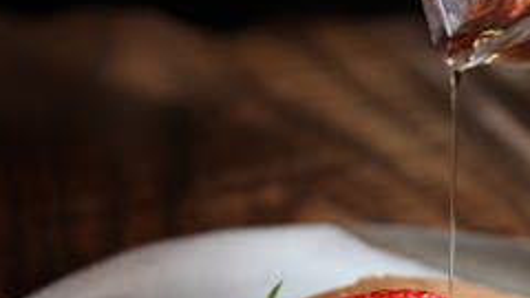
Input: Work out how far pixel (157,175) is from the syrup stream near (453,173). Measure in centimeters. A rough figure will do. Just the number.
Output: 14
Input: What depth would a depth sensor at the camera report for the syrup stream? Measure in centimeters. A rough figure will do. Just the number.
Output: 48
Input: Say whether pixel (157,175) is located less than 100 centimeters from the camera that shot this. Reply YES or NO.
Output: YES
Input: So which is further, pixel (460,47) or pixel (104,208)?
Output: pixel (104,208)
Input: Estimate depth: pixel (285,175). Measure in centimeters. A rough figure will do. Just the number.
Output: 59
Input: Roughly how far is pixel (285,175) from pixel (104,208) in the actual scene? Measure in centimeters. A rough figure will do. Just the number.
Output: 6
